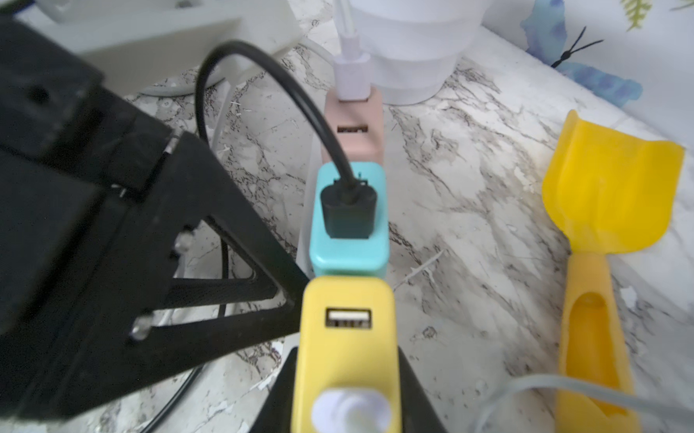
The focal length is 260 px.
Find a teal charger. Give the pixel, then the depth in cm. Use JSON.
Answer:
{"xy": [347, 253], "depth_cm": 8.0}

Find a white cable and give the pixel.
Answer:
(351, 75)

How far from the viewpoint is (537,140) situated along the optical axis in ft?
0.69

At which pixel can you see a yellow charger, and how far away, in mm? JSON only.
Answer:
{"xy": [347, 335], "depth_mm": 68}

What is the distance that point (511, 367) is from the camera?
0.13 m

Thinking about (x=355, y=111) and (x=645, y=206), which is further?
(x=645, y=206)

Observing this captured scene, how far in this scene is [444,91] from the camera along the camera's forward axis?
0.778ft

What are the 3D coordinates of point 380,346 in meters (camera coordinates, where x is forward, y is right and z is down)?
(0.067, 0.008, 0.031)

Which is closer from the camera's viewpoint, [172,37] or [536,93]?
[172,37]

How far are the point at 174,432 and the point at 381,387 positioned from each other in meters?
0.11

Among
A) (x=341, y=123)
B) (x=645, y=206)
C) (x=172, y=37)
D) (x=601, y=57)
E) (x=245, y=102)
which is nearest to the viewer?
(x=172, y=37)

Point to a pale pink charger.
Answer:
(354, 144)

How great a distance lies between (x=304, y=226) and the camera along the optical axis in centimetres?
16.7

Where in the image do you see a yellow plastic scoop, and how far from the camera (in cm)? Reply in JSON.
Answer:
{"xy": [607, 193], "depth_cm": 17.6}

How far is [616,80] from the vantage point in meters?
0.26

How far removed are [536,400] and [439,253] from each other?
0.08m

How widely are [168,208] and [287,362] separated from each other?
0.188 feet

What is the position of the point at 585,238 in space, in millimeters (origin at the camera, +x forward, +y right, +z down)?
(162, 142, 12)

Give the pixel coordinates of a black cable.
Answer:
[286, 83]

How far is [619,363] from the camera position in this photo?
0.11 metres

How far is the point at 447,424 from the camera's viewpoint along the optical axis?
12.1cm

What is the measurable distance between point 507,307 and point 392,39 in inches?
6.63

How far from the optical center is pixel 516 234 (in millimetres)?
170
